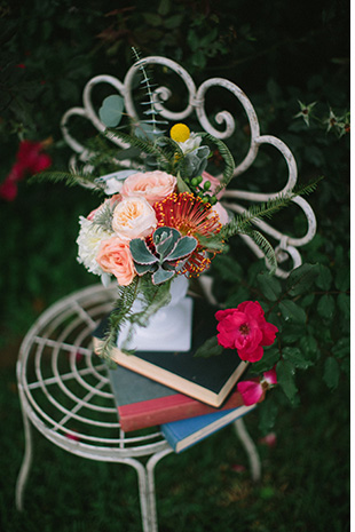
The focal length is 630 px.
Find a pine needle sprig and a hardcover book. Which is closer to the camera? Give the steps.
Pine needle sprig: at (263, 211), depth ≈ 73.2 cm
Hardcover book: at (186, 363), depth ≈ 85.3 cm
Compare the depths: 73.2 < 85.3
Closer: pine needle sprig
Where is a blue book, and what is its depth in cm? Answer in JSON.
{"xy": [199, 427], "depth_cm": 84.1}
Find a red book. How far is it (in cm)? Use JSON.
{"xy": [156, 402], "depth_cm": 84.3}
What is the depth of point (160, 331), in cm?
87.4
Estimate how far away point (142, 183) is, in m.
0.73
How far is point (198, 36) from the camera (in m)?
0.92
